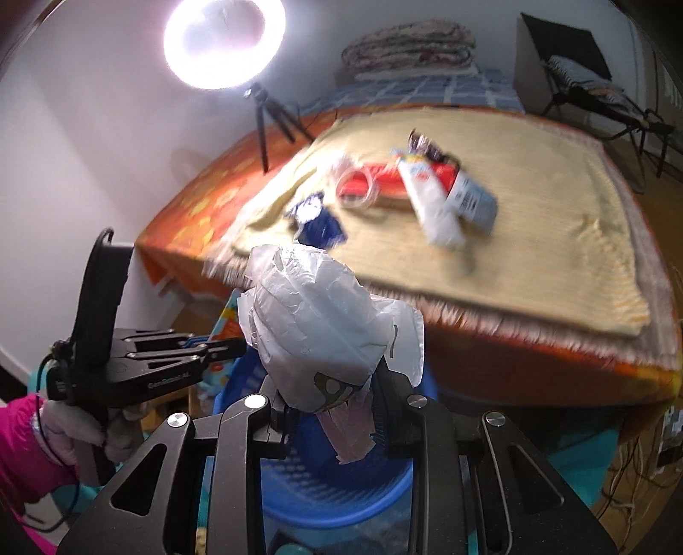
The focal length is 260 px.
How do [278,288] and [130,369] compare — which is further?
[130,369]

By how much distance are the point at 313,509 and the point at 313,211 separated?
342 millimetres

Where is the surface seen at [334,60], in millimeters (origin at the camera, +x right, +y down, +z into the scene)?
(-8, -1337, 1151)

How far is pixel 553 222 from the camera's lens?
0.705ft

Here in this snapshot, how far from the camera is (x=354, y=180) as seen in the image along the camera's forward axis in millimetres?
323

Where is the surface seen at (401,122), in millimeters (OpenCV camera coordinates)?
(135, -331, 455)

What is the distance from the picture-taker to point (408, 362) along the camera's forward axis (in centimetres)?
12.7

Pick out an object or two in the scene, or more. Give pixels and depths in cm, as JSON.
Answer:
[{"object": "red box", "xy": [444, 175], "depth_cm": 27.5}, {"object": "crumpled white plastic bag", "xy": [316, 324], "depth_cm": 7.9}, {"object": "white tube", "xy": [431, 200], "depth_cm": 24.3}]

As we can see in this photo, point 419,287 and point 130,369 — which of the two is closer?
point 130,369

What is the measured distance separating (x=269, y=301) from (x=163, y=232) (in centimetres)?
64.2

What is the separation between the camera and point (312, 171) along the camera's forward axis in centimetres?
41.0

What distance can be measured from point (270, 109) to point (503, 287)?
0.551 meters

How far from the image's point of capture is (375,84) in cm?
101.0

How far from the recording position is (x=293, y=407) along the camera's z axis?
0.083 meters

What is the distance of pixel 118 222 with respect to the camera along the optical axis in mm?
584

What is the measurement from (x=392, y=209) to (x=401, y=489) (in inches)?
11.40

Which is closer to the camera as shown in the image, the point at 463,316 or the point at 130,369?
the point at 130,369

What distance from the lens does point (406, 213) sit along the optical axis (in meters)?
0.285
